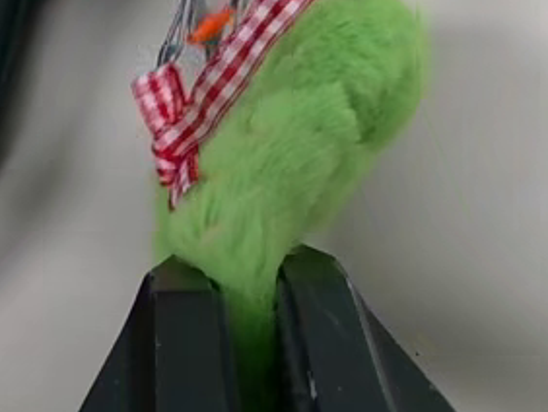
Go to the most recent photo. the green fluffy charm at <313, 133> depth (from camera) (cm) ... 9.4
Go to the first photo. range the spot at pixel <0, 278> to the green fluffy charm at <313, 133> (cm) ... 9.6
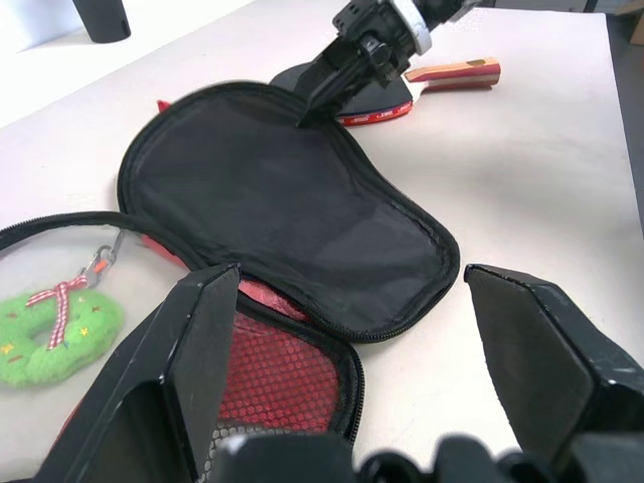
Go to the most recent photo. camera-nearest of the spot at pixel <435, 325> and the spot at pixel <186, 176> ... spot at pixel <435, 325>
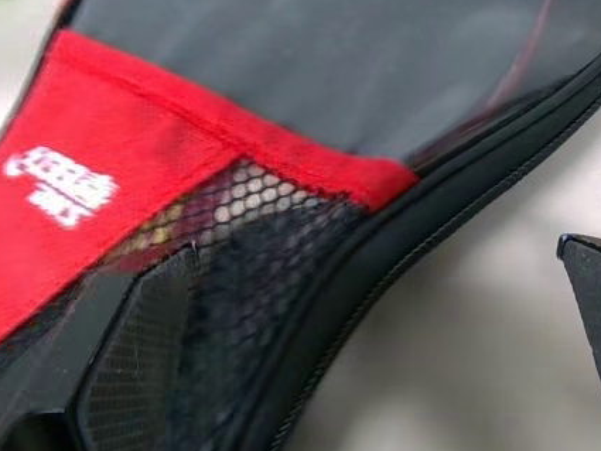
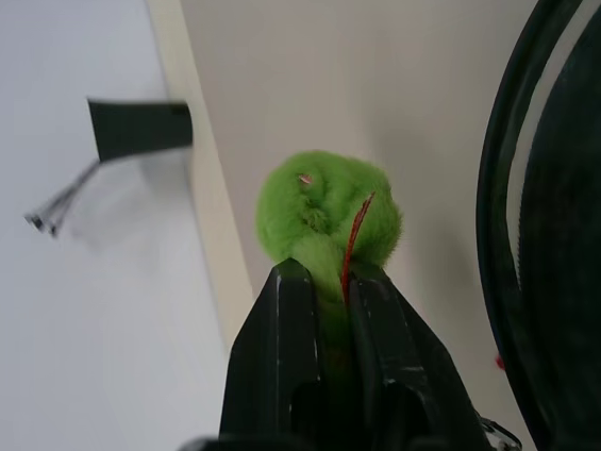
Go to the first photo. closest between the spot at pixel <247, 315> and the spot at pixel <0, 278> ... spot at pixel <247, 315>
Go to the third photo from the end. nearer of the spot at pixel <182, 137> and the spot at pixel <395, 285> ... spot at pixel <395, 285>
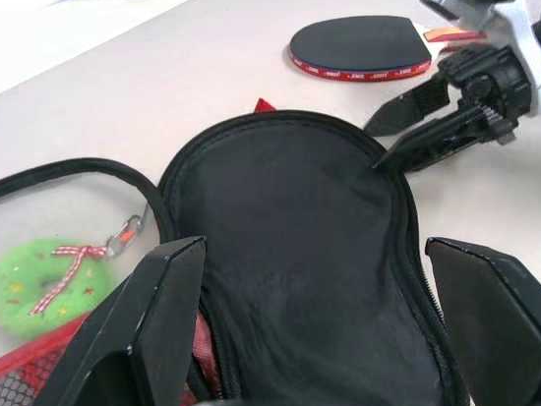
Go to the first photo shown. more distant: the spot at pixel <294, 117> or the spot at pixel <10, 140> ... spot at pixel <10, 140>
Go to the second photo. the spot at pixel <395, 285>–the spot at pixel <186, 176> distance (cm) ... 18.6
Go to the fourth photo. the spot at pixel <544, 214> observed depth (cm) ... 12.6
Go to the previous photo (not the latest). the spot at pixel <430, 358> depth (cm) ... 6.7
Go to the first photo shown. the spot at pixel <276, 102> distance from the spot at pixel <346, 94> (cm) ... 1.0
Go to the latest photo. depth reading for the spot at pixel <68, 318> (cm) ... 21.5
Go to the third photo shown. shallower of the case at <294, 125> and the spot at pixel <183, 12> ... case at <294, 125>
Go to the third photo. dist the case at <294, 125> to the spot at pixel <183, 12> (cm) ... 5.8
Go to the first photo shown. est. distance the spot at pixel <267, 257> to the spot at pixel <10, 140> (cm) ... 10.0
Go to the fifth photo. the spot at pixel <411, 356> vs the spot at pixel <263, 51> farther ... spot at pixel <263, 51>
